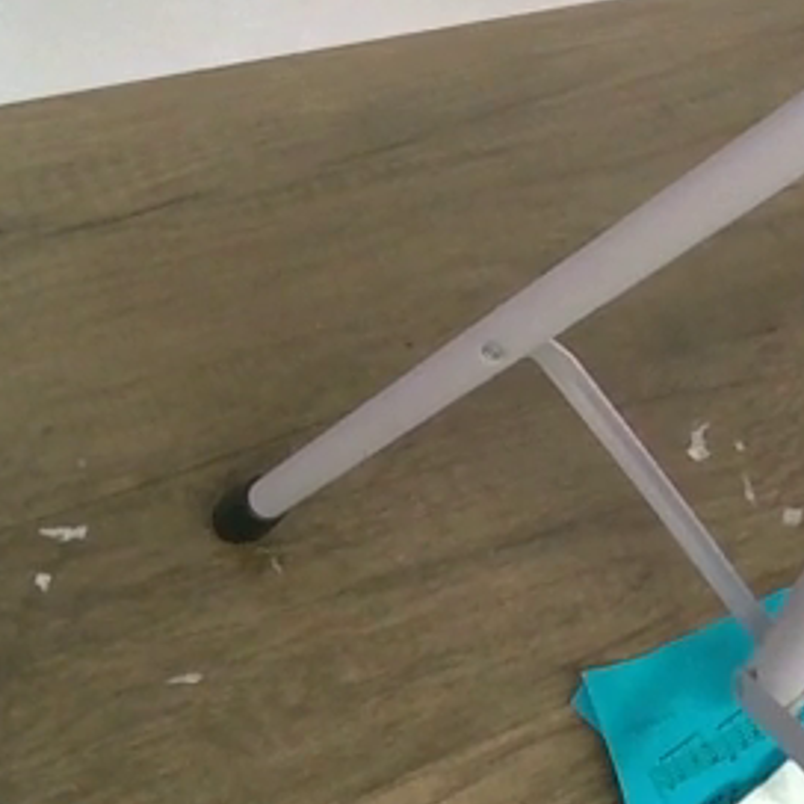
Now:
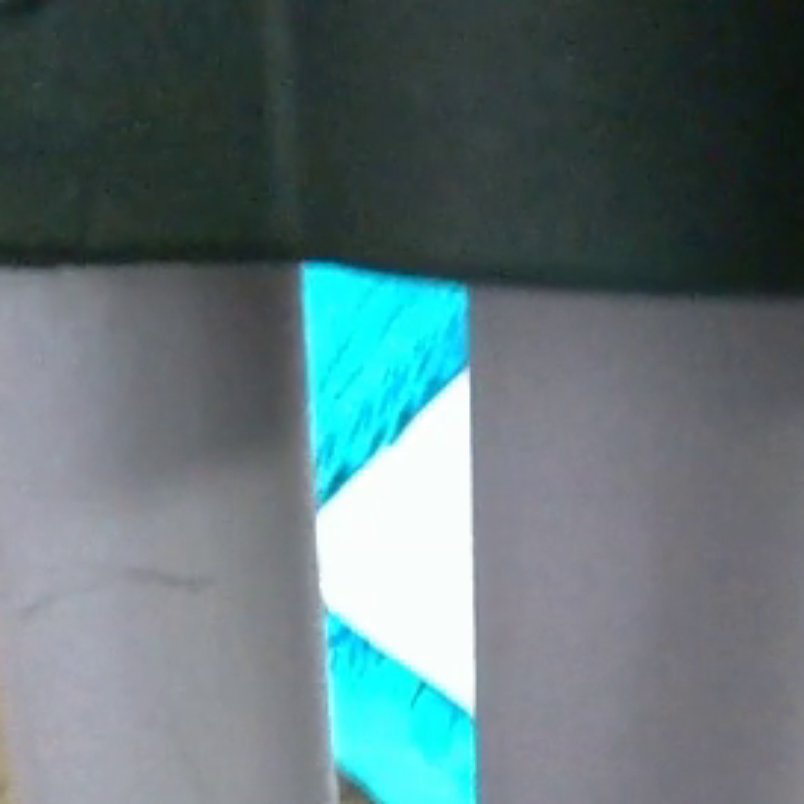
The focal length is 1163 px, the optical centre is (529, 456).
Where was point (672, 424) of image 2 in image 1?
out of view
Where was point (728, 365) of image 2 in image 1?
out of view
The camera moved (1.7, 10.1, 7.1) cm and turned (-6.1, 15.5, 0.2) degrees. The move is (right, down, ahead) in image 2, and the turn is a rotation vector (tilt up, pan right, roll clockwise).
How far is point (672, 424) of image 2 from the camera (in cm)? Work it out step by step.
Same point in image 1: out of view, so can't triangulate
Estimated depth ≈ 4.9 cm
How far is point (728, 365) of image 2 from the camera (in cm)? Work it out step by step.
Same point in image 1: out of view, so can't triangulate
Estimated depth ≈ 4.9 cm
